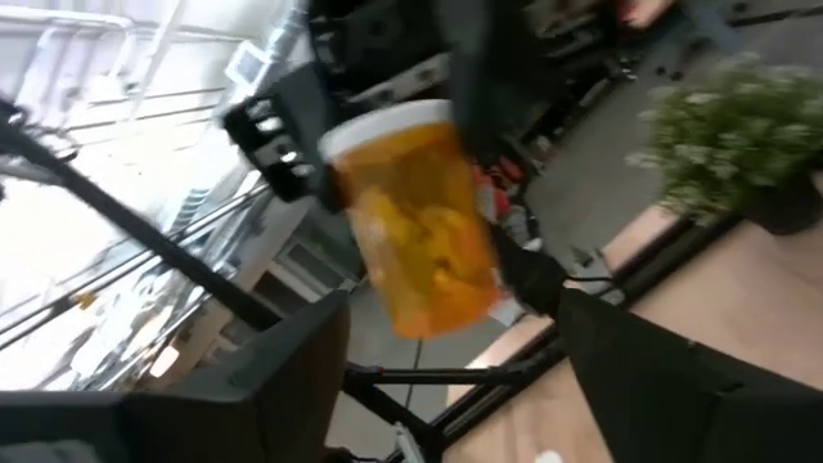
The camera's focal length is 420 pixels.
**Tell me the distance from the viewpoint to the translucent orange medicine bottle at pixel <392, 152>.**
4.8 in

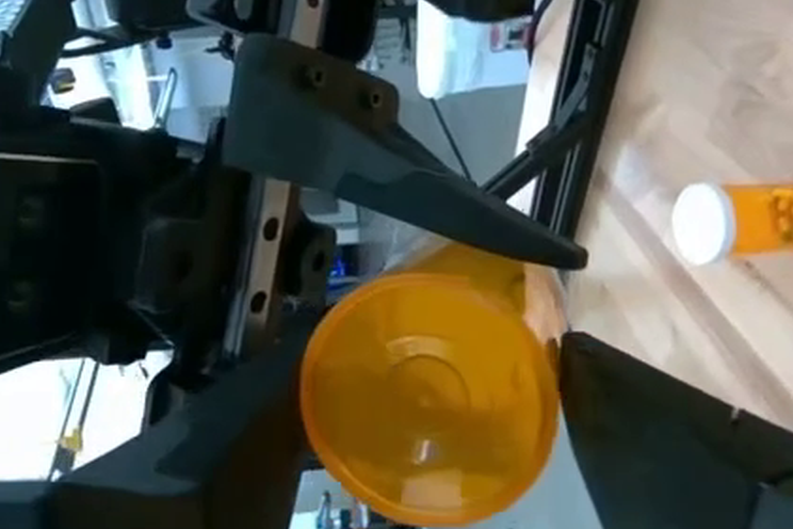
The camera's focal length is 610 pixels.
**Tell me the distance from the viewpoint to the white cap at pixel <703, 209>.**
13.1 in

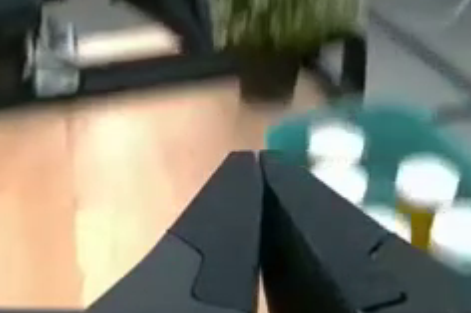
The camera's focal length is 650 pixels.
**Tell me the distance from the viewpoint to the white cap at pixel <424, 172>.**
19.4 in

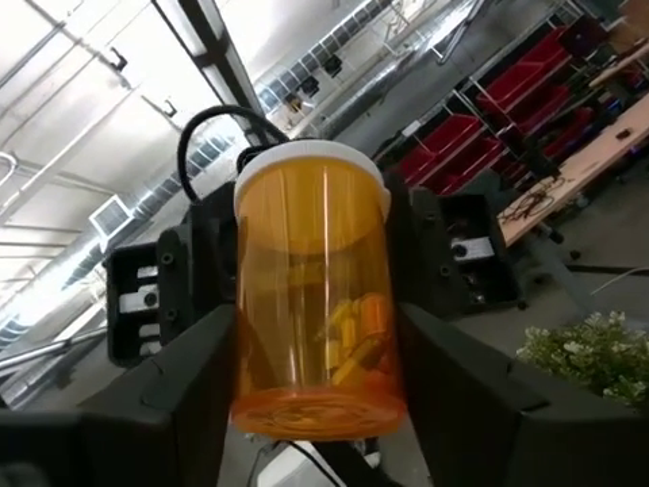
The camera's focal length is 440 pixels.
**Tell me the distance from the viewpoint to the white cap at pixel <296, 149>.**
4.3 in

